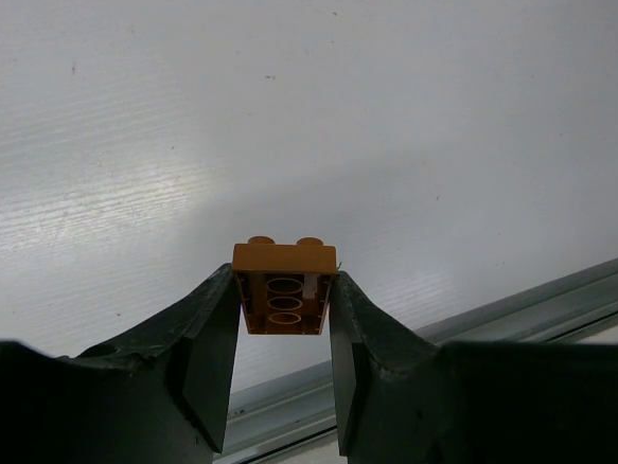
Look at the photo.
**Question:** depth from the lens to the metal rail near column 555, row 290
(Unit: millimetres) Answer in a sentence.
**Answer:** Along the camera's viewing axis, the metal rail near column 555, row 290 is 413 mm out.

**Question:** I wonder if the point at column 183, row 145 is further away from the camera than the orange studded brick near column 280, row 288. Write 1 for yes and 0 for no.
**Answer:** 1

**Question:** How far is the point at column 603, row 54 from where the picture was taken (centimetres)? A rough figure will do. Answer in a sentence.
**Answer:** The point at column 603, row 54 lies at roughly 41 cm from the camera.

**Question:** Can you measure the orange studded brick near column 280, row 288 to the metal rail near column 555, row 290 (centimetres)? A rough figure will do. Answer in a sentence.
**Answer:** The distance from the orange studded brick near column 280, row 288 to the metal rail near column 555, row 290 is 37 cm.

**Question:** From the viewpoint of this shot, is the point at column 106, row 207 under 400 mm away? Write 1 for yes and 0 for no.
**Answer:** 1

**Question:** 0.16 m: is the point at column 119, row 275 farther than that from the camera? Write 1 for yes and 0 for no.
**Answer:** 1

